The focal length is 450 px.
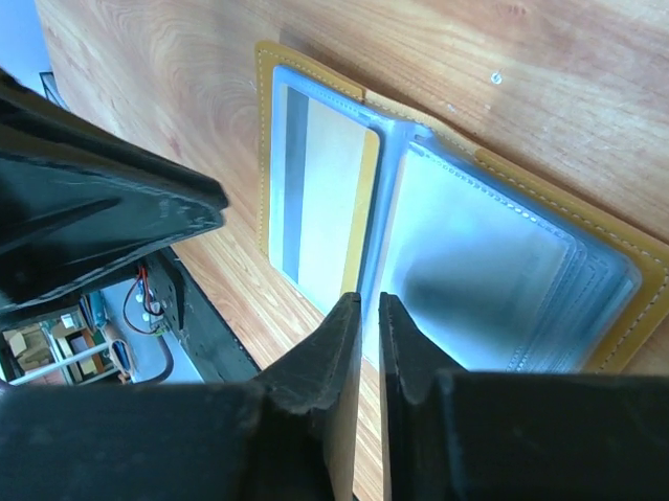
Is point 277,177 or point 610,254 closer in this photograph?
point 610,254

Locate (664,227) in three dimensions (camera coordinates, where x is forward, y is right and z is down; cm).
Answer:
(9.1, 7.1, -0.5)

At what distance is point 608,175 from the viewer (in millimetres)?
97

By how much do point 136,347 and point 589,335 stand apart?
0.741 metres

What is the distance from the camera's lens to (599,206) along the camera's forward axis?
0.330 ft

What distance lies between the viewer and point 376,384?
0.208 m

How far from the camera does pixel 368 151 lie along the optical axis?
0.138m

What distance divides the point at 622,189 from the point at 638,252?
15 mm

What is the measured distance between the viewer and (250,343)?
1.063 feet

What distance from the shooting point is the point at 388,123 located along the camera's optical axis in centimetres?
13.0

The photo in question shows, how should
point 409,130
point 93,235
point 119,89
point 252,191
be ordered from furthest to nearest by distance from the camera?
point 119,89
point 252,191
point 93,235
point 409,130

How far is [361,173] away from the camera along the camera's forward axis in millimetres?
144

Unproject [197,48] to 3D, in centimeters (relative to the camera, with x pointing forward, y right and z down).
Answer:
(23.9, -7.1, -10.6)

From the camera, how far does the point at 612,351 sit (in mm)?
103

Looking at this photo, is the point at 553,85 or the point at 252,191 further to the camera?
the point at 252,191

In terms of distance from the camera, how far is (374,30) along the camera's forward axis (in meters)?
0.138

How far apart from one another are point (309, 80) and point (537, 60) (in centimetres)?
7.6

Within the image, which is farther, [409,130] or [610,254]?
[409,130]

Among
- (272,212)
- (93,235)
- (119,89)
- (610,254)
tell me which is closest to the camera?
(610,254)

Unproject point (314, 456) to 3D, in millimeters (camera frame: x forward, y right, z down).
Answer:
(60, -3, 27)

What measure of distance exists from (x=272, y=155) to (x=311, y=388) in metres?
0.128

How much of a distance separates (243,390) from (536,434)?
0.078ft

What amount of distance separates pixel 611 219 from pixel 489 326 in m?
0.043
